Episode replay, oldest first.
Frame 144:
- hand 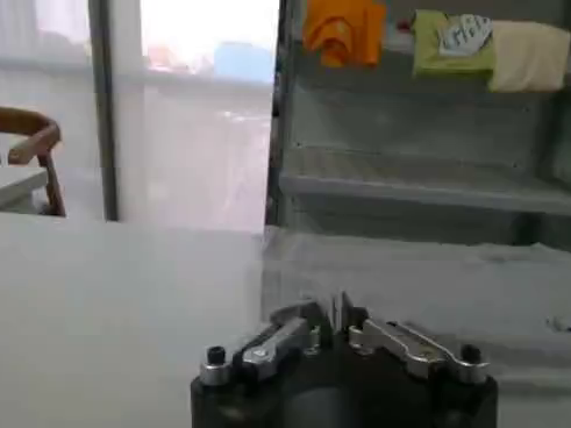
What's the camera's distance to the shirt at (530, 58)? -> About 88.9 cm.
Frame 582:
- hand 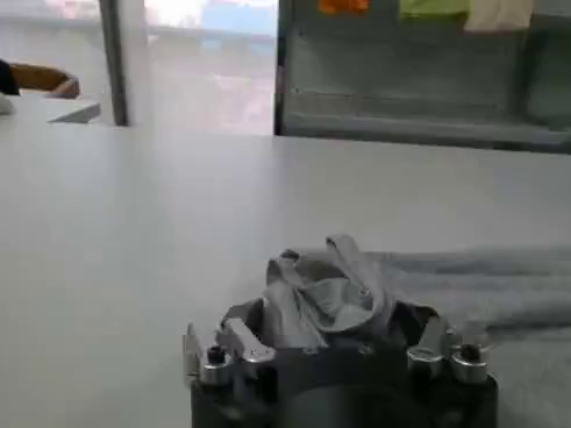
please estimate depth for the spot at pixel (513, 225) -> About 35.9 cm.
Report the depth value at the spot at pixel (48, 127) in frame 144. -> About 128.7 cm.
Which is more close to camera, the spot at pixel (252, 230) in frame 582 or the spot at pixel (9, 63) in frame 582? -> The spot at pixel (252, 230) in frame 582.
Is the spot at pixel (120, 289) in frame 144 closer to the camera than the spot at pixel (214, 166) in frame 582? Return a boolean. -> True
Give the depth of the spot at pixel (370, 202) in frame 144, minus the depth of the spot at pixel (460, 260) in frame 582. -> 109.7 cm.
